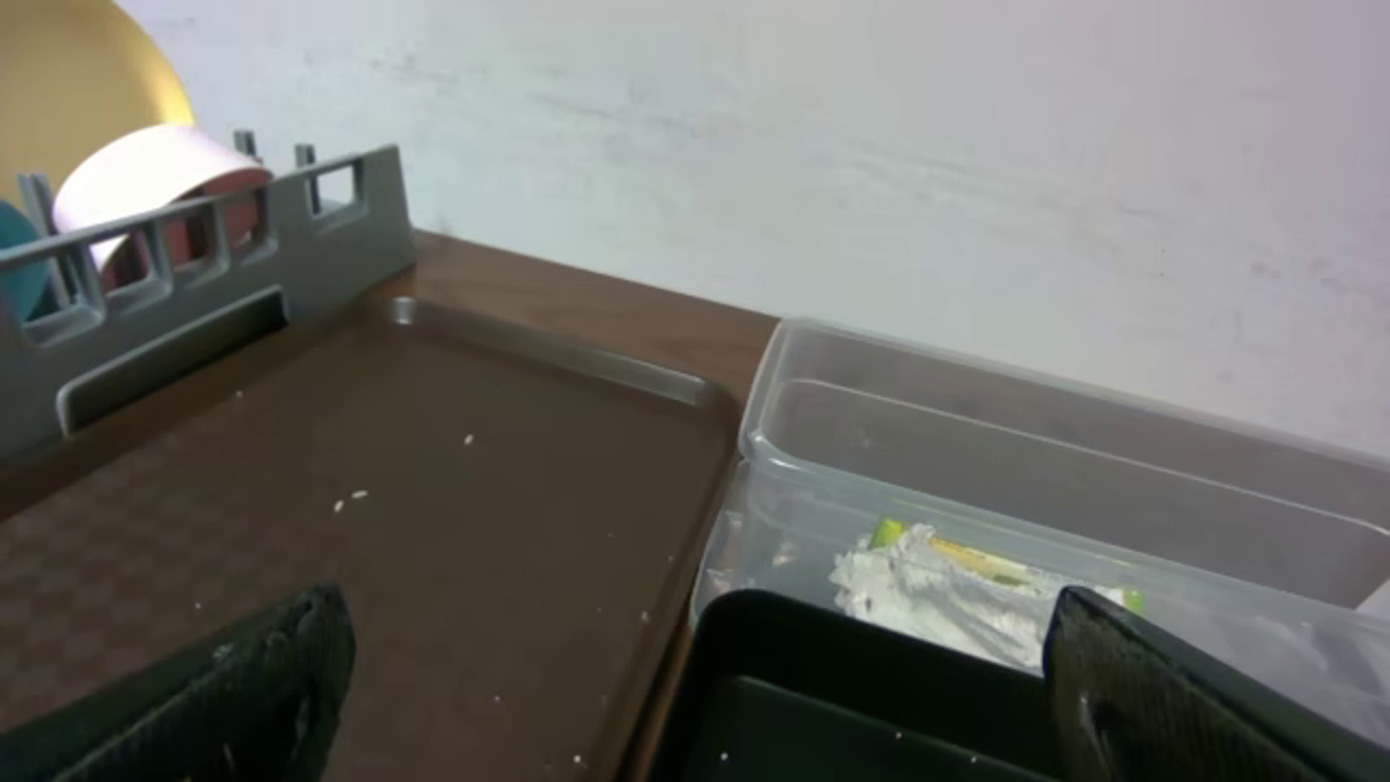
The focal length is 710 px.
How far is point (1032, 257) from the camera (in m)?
0.547
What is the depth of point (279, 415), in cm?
38.5
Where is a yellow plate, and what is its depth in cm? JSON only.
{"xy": [90, 83], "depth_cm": 46.6}
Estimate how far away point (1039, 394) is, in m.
0.369
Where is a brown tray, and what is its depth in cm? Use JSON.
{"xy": [533, 452], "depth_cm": 39.4}
